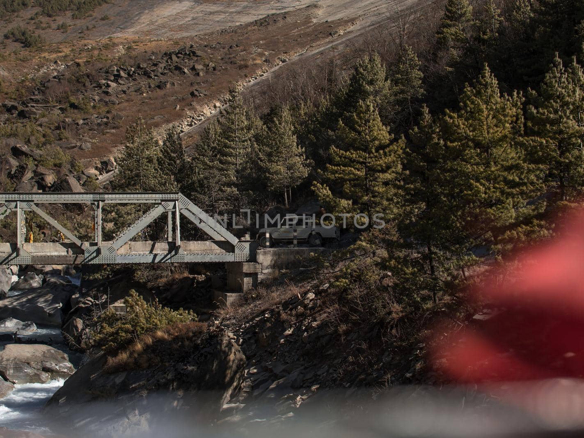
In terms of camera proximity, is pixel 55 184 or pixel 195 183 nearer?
pixel 195 183

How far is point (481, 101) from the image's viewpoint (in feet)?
52.5

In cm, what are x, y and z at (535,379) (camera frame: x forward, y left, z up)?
(1244, -533, -352)

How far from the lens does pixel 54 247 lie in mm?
23478

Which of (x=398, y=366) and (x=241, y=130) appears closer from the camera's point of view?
(x=398, y=366)

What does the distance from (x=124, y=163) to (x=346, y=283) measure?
90.3 feet

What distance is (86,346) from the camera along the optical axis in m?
26.4

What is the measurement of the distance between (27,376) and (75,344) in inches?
193

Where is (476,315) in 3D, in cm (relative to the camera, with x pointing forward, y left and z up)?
(1449, -471, -247)

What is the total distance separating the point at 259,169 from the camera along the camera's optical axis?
4336 cm

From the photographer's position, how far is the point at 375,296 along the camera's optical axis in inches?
692

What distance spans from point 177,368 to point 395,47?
49.6 metres

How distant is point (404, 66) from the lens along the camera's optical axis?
42.8 metres

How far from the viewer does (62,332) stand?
30870mm

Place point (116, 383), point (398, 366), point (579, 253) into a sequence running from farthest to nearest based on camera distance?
point (116, 383) → point (398, 366) → point (579, 253)

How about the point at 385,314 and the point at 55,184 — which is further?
the point at 55,184

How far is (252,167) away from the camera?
4358 cm

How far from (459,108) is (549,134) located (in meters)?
20.7

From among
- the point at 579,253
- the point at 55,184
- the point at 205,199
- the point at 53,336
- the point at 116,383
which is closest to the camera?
the point at 579,253

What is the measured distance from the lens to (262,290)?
24369 mm

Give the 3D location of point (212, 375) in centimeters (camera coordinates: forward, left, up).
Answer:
(1683, 236, -466)

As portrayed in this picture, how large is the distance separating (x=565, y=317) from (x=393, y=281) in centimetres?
567

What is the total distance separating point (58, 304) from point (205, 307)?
1325 cm
